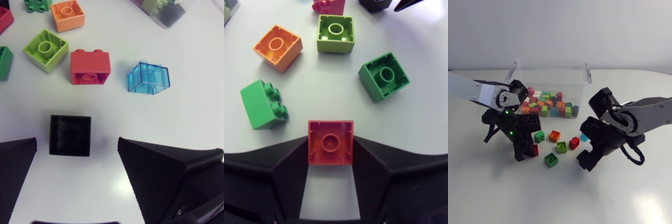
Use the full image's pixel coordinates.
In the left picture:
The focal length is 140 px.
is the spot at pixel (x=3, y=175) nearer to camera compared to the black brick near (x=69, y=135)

yes

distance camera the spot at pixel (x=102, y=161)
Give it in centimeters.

13.0

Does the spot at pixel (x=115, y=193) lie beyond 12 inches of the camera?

no

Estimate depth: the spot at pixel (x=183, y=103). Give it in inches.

6.4

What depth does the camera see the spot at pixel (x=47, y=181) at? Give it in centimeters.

11.4

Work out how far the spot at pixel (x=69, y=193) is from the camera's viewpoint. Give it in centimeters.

11.8

